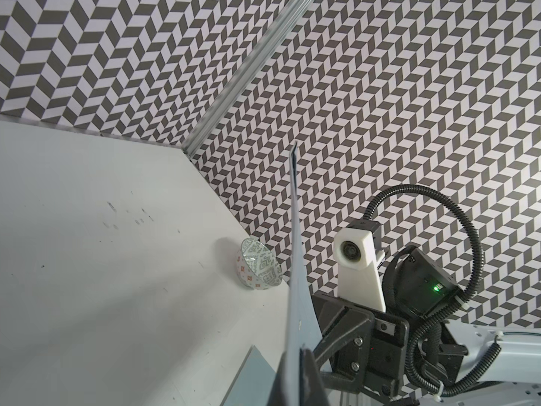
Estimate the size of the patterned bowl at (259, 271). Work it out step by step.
True size ≈ 10.8 cm
Edge pixels: (243, 241), (268, 288)
Size in pixels = sqrt((268 - 243)^2 + (288 - 241)^2) = 53 px
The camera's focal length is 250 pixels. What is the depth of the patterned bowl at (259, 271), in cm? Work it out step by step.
Depth = focal length * true size / size in pixels = 250 * 10.8 / 53 = 50.9 cm
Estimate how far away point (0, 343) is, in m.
0.23
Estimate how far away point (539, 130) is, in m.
0.55
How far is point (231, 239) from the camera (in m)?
0.62
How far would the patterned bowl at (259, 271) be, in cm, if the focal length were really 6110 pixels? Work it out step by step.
Depth = focal length * true size / size in pixels = 6110 * 10.8 / 53 = 1245.1 cm
